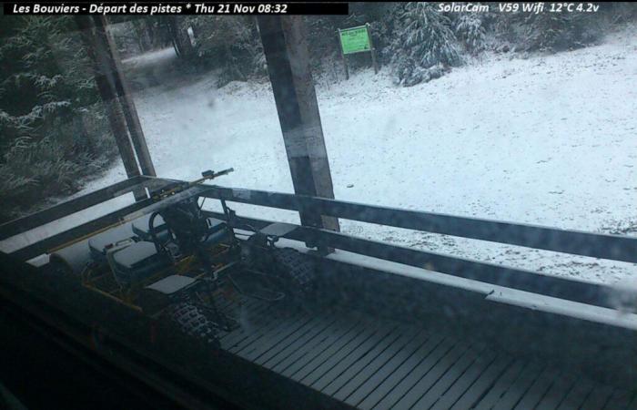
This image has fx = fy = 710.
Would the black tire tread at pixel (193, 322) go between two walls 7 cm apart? nope
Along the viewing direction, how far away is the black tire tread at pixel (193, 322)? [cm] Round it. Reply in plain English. The camera depth at the black tire tread at pixel (193, 322) is 464 cm.
